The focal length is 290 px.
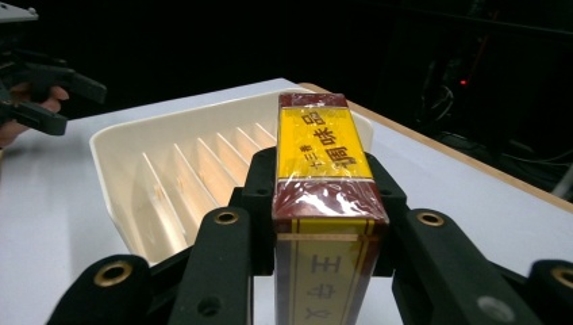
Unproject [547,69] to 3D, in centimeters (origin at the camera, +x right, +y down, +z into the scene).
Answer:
(113.8, -40.1, 126.8)

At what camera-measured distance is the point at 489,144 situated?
1.552 m

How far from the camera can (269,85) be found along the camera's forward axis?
0.609m

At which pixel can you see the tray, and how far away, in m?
(115, 168), 0.268 m

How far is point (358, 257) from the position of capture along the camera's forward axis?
7.7 cm

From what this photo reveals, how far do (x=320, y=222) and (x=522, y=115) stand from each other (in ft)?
5.691

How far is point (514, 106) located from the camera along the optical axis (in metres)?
1.420

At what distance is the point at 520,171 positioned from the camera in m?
1.521

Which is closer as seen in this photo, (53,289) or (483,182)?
(53,289)

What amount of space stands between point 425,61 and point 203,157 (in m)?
1.465

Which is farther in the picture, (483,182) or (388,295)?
(483,182)

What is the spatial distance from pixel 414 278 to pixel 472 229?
0.282m

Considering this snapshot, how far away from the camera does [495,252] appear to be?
27.4 centimetres

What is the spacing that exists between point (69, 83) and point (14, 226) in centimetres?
17.3

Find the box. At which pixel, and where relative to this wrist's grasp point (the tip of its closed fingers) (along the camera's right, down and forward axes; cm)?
[320,155], offset (0.2, -0.9, -2.3)

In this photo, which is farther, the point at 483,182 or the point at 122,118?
the point at 122,118

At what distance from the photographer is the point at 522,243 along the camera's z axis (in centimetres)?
28.4

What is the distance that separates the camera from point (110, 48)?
0.788 metres

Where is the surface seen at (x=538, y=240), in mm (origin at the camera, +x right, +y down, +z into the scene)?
(249, 77, 288)
